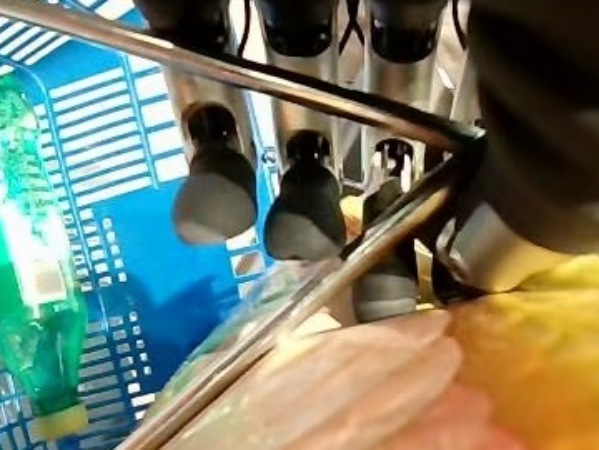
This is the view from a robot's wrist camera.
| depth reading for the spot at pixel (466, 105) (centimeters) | 17.1 |
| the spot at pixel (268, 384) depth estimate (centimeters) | 10.8 |
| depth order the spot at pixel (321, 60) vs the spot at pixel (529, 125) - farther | spot at pixel (321, 60) |
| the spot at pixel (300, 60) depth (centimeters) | 11.1 |
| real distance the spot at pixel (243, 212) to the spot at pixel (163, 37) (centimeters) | 3.6 |
